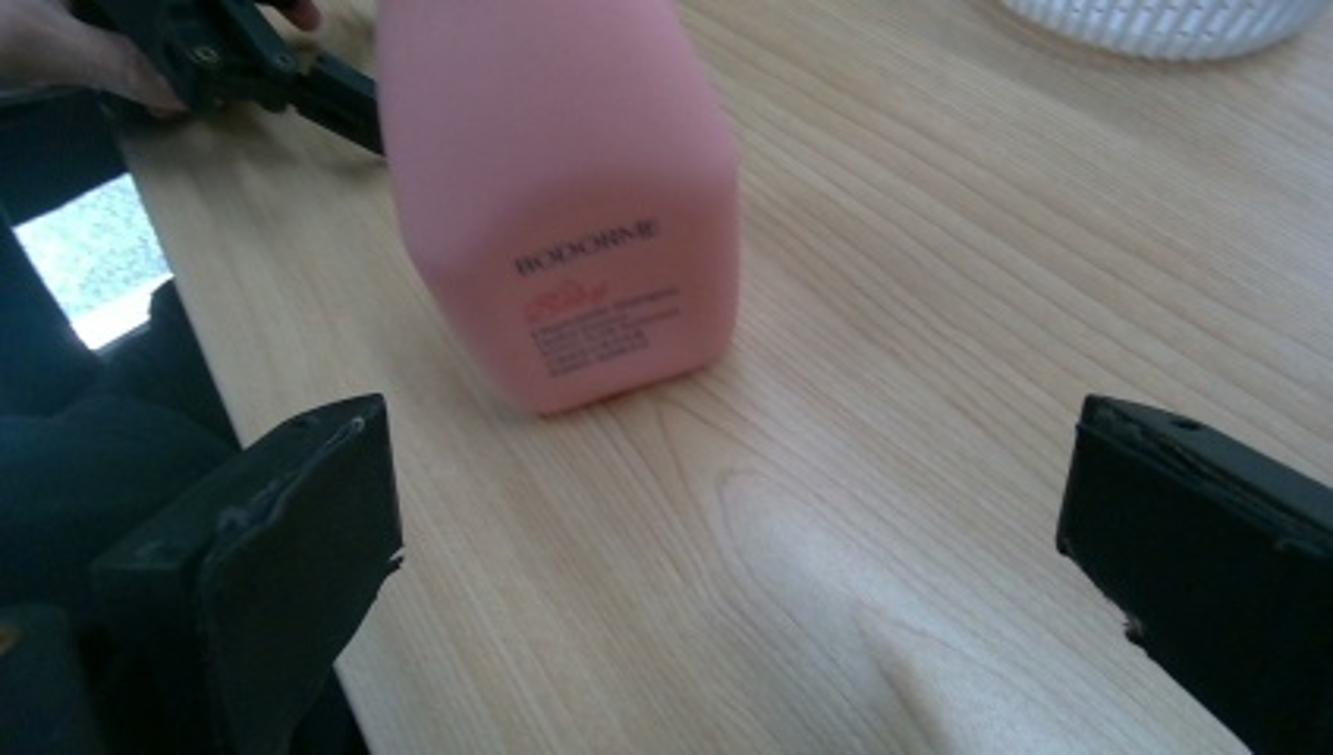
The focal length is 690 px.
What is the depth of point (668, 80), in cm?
12.4
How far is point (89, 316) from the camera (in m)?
1.052
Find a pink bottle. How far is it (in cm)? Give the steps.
Location: (561, 206)
Endpoints: (397, 207), (737, 207)
Size in pixels = 737 - 397 = 340 px
Actual size: about 6.7 cm
Distance = focal length * actual size / size in pixels = 690 * 6.7 / 340 = 13.6 cm
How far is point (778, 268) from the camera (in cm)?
20.6
